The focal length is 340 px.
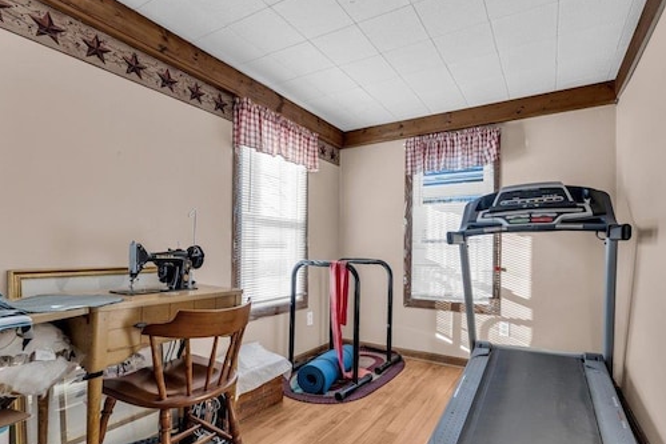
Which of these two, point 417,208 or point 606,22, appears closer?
point 606,22

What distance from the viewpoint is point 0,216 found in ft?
5.40

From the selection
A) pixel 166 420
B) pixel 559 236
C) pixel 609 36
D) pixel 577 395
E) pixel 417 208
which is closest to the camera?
pixel 166 420

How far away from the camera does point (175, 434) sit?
2.02 metres

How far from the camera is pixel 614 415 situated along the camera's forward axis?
5.04 ft

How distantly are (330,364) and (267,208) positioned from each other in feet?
4.72

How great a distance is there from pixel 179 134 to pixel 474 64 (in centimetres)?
214

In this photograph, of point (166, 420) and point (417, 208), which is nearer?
point (166, 420)

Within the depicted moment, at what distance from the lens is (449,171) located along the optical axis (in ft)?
11.2

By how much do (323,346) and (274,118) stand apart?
2355mm

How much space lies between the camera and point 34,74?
5.93ft

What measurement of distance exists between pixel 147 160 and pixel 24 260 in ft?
2.67

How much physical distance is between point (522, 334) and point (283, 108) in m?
2.98

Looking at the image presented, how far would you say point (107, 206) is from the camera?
6.59ft

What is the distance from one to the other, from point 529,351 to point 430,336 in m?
1.05

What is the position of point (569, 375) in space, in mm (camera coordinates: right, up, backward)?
(1554, -1009, -2062)

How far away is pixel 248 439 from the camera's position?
2.04 metres

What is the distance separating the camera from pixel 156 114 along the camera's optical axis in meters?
2.30

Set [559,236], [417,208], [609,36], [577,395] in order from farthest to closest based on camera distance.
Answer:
[417,208]
[559,236]
[609,36]
[577,395]

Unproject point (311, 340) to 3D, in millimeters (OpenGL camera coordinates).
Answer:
(-206, -1242, -3505)

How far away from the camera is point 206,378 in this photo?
1.54 m

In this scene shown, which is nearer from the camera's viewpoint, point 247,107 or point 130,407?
point 130,407

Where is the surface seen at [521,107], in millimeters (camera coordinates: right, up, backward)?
(1710, 1026, -3046)
